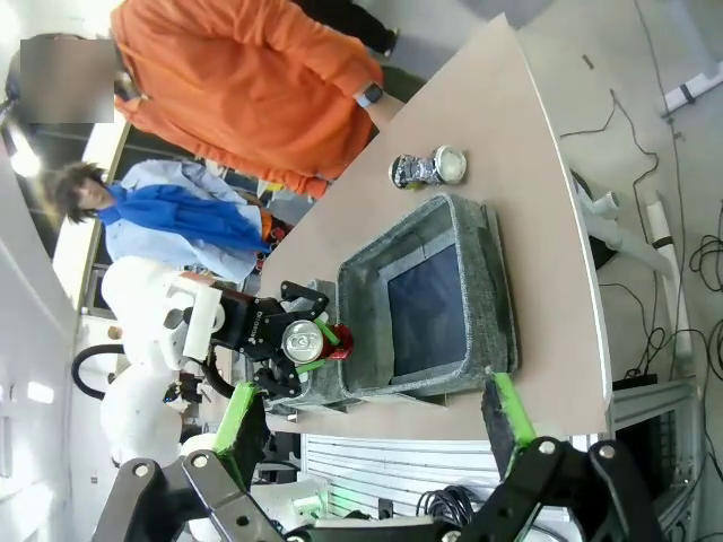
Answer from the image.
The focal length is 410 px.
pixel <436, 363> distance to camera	0.551 meters
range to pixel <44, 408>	3.340 meters
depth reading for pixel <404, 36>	2.513 meters
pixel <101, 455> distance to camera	4.268 meters
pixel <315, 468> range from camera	1.147 meters
